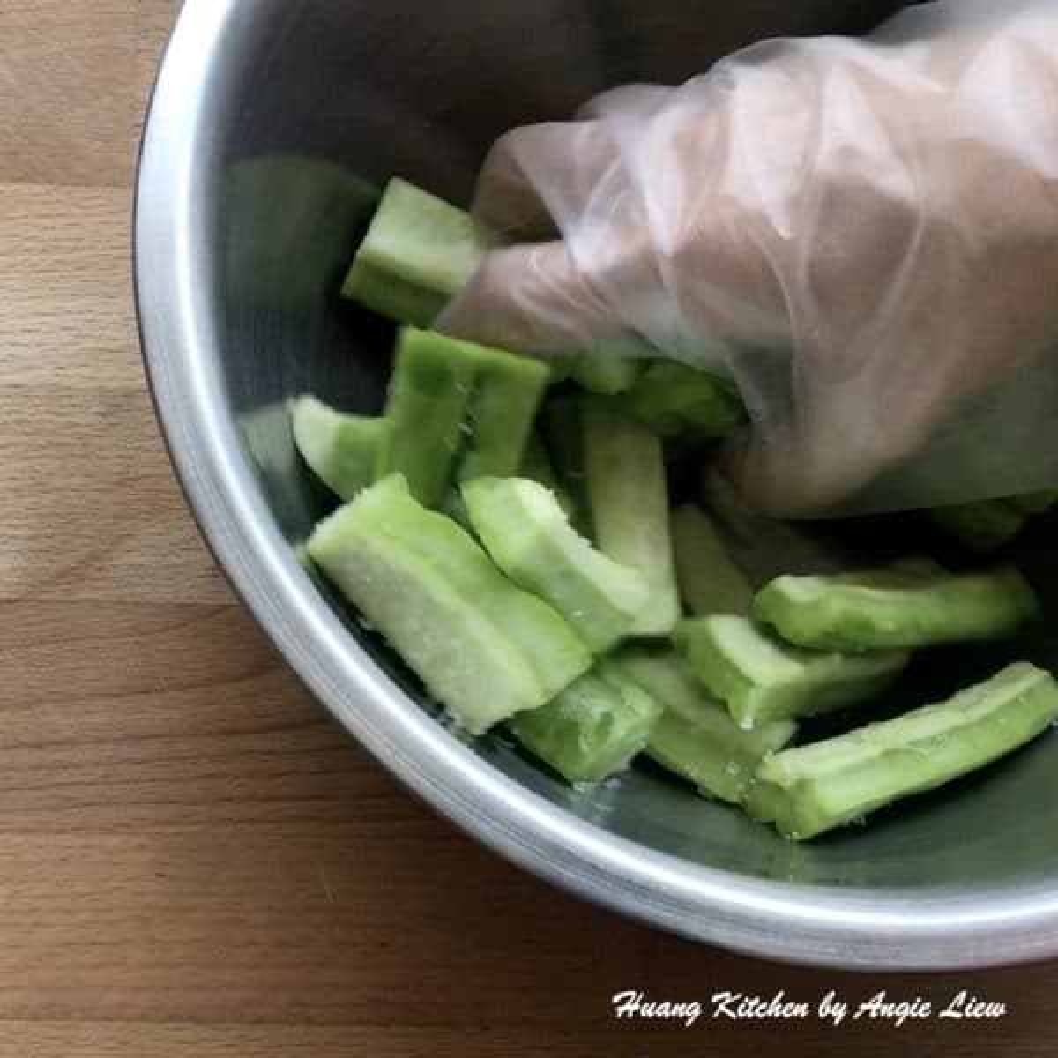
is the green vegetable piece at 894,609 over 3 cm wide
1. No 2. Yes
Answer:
1.
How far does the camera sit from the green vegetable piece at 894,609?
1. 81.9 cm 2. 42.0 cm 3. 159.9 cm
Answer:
2.
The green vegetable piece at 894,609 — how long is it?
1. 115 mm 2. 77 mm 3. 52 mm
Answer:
3.
